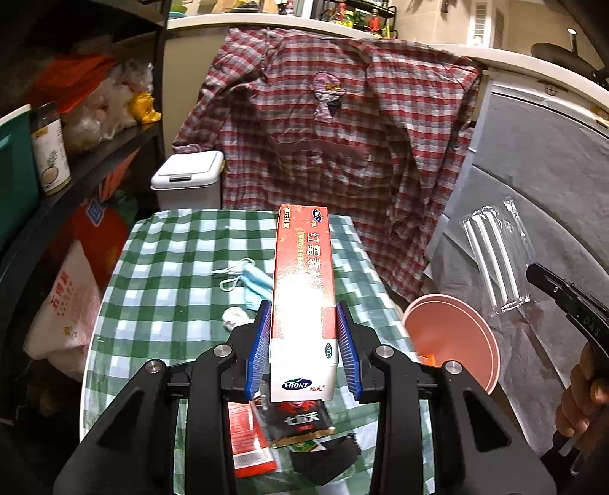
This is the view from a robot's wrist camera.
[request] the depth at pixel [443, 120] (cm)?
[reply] 42.4
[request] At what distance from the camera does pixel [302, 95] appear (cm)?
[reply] 60.1
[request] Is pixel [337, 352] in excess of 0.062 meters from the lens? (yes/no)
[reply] yes
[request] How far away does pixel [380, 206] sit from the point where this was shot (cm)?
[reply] 71.9
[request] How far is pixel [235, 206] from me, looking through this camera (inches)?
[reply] 31.6
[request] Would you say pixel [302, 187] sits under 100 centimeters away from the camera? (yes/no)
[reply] yes
